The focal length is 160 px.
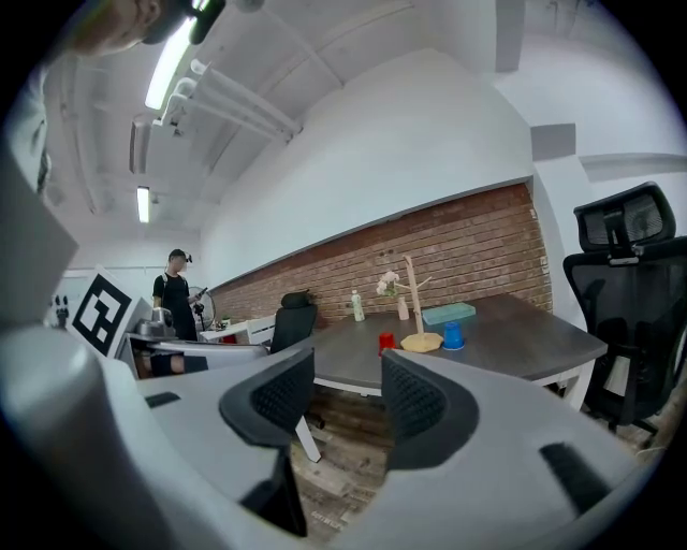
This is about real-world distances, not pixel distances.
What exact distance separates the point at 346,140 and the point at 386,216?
82.1 cm

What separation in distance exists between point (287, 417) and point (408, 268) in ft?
1.91

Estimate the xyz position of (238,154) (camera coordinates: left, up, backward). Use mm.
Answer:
(1587, 1764, -1872)

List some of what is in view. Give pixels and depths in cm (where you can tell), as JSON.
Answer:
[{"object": "tree", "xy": [418, 323], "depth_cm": 56.1}, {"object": "person", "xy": [173, 295]}]

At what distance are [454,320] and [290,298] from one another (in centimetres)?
134.5

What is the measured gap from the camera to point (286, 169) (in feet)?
5.23

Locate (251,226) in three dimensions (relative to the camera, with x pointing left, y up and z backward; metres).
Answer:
(1.248, 0.606, -1.976)

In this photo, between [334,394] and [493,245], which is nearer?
[493,245]

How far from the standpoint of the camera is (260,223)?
1851 millimetres

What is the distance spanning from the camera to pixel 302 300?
143.5cm

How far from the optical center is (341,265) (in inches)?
55.13

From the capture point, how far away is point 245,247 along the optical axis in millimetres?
2081

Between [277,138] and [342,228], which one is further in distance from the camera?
[277,138]

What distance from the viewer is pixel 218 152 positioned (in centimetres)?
178.3

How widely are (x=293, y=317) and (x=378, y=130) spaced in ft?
5.72

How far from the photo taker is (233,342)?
2.58m

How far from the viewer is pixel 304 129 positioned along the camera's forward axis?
1.46 meters

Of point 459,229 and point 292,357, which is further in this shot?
point 459,229
